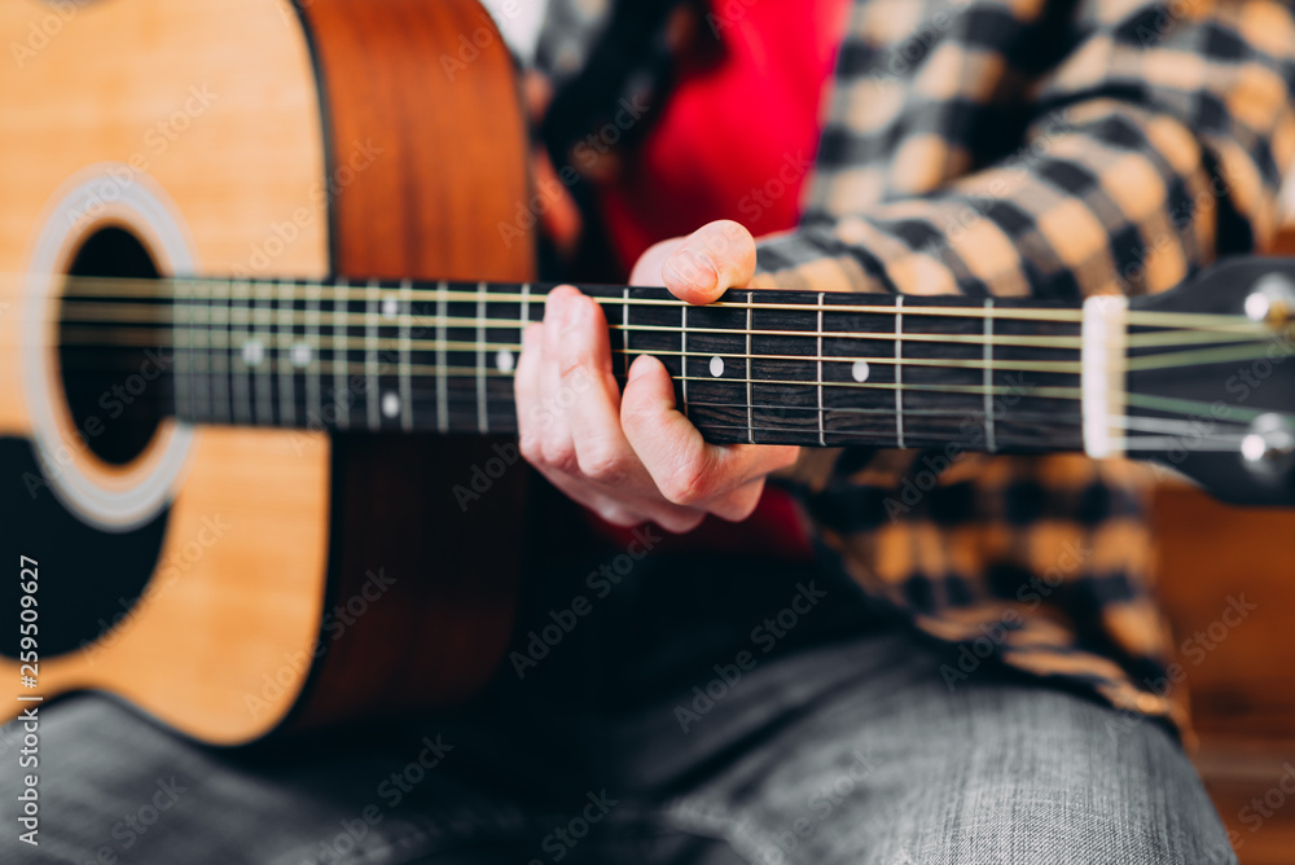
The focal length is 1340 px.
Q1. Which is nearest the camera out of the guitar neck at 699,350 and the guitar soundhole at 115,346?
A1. I'd say the guitar neck.

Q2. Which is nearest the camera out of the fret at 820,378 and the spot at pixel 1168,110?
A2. I'd say the fret at 820,378.

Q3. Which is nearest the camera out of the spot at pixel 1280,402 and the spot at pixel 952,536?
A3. I'd say the spot at pixel 1280,402.

